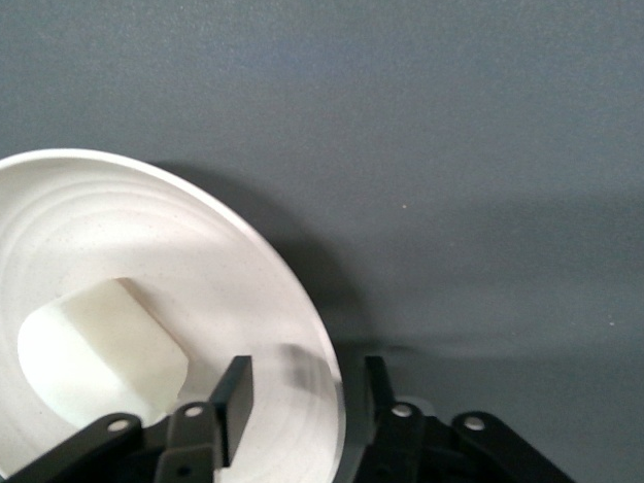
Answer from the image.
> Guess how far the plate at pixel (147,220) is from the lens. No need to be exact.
164 millimetres
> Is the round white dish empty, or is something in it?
Something is in it
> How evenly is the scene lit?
The lighting is uneven, with bright highlights on the left and soft shadows across the grey surface.
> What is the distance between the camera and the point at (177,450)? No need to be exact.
95 millimetres
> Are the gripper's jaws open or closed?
Open
